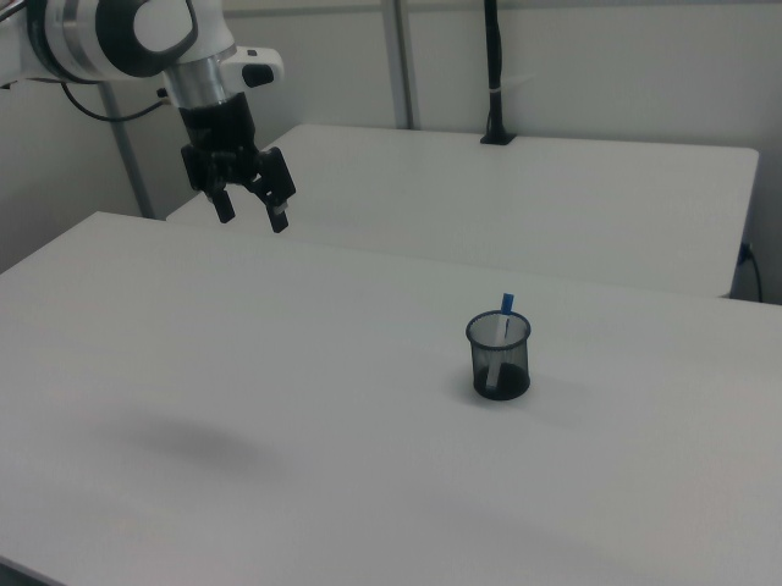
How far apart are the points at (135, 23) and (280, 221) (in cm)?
28.1
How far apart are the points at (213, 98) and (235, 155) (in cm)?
7.8
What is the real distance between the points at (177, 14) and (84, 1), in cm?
8.2
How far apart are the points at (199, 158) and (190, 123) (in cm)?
8.3
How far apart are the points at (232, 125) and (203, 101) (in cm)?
4.2
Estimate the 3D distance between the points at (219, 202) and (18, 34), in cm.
29.2
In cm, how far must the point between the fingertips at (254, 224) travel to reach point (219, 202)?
5.3
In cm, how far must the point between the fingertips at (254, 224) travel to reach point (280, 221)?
5.7
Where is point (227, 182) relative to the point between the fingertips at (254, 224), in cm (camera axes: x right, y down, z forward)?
-2.5, -4.6, -3.7
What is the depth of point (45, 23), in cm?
69.6
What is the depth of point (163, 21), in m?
0.70
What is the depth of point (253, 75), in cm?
79.9
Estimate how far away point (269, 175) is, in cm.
83.6
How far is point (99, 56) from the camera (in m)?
0.68
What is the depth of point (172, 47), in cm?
70.9
